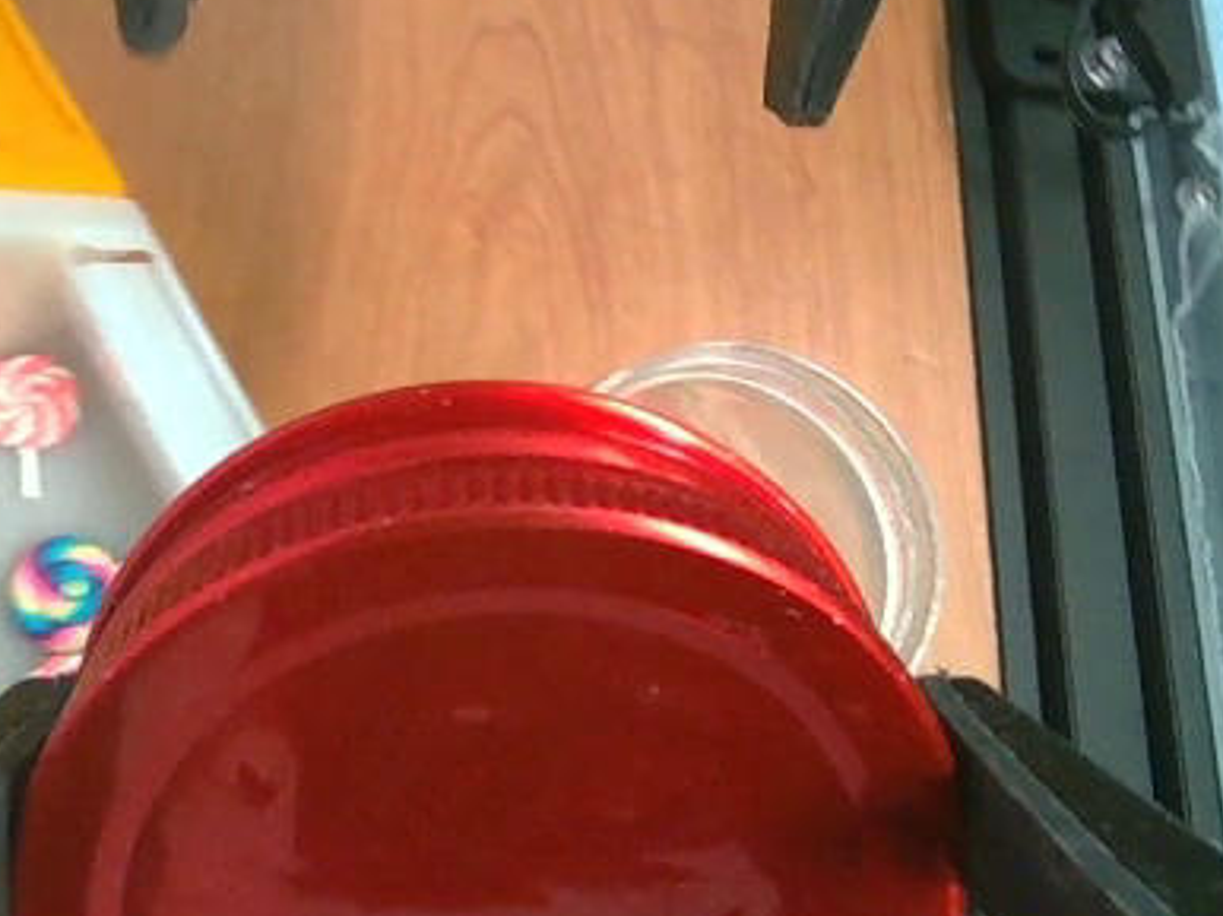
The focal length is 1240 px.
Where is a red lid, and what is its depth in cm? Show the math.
Pixel: (489, 733)
Opposite edges: (61, 725), (936, 725)
Apparent span = 936 - 61 = 875 px
Real span ~ 5.5 cm
Depth = focal length * real span / apparent span = 1240 * 5.5 / 875 = 7.8 cm
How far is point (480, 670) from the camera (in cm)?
7.7
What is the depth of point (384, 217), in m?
0.329
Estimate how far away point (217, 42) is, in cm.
33.8
